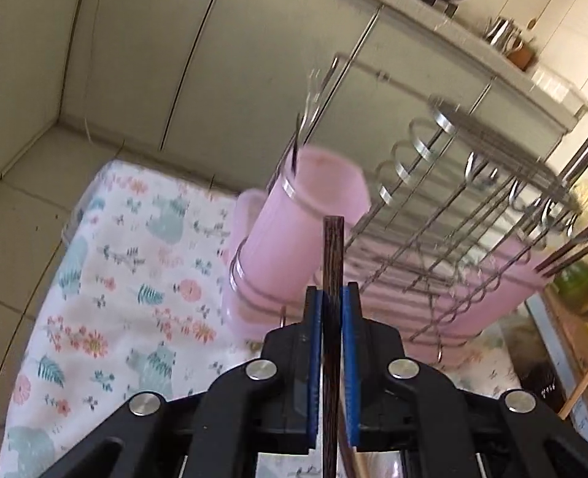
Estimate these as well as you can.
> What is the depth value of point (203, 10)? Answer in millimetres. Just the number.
806
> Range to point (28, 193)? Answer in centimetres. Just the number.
83.2
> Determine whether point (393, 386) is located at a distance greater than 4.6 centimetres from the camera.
yes
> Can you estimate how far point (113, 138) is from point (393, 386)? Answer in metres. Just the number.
1.206
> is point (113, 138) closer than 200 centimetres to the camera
yes
